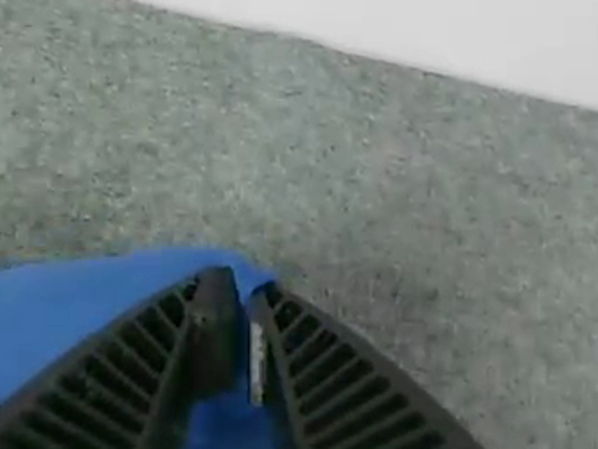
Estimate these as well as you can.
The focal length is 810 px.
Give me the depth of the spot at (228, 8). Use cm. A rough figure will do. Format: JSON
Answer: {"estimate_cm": 46}
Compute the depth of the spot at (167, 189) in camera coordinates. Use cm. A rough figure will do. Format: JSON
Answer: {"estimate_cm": 42}
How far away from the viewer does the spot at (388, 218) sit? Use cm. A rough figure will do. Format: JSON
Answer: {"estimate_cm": 45}
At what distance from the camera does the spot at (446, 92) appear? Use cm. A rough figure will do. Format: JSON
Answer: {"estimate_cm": 49}
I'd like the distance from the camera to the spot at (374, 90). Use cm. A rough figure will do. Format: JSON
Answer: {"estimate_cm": 48}
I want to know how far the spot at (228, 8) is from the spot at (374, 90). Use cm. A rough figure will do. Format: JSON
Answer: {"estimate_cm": 10}
